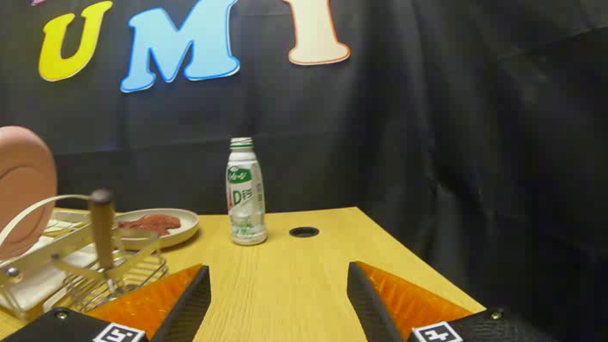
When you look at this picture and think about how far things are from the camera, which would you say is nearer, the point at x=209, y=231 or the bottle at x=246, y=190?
bottle at x=246, y=190
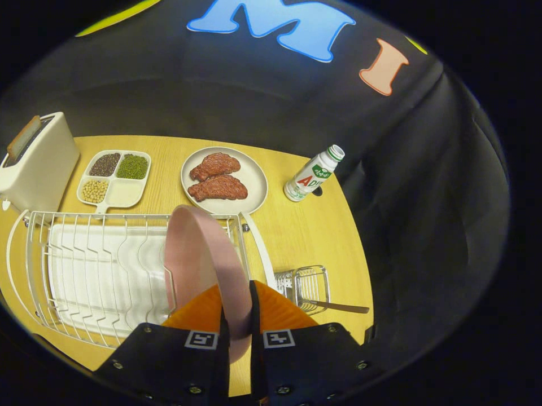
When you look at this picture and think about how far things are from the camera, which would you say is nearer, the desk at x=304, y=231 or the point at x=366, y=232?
desk at x=304, y=231
